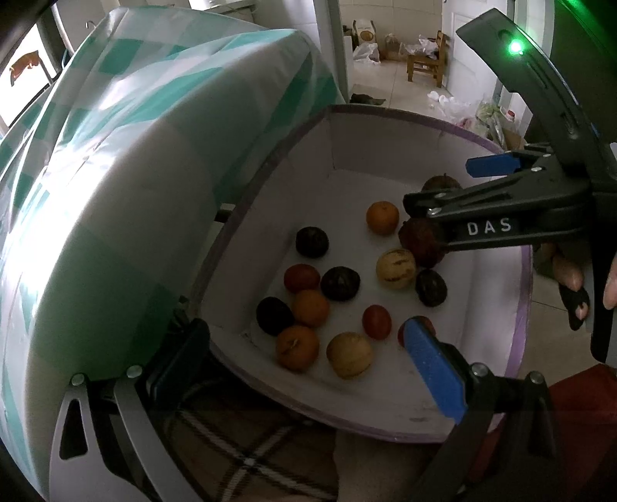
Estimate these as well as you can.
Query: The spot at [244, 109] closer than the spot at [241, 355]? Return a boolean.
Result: true
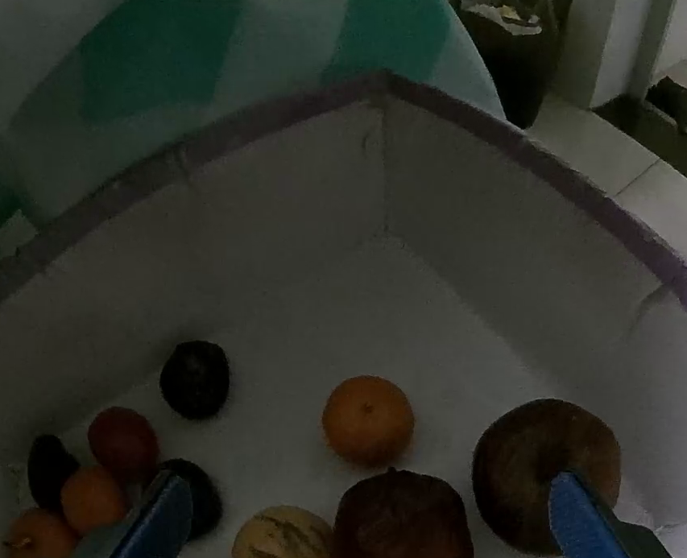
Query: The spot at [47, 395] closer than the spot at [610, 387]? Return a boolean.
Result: false
